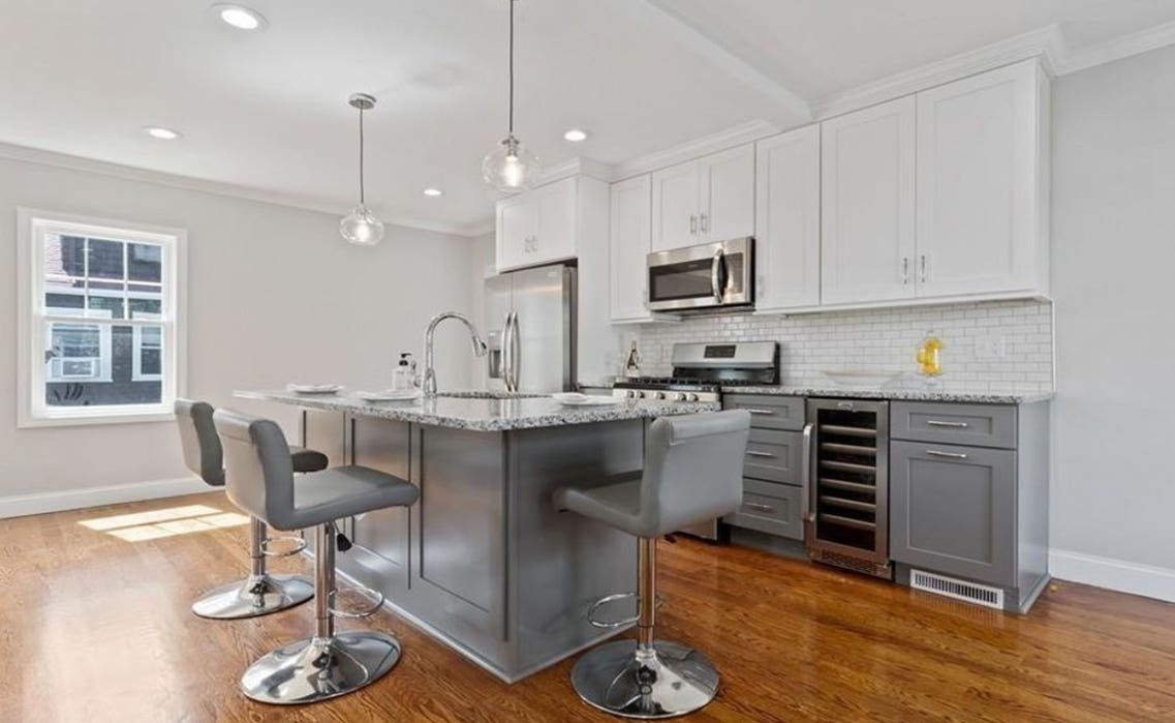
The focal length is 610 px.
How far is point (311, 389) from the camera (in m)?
3.014
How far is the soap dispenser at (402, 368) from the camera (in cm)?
311.5
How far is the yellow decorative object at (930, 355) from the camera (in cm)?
327.5
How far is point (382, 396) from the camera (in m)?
2.592
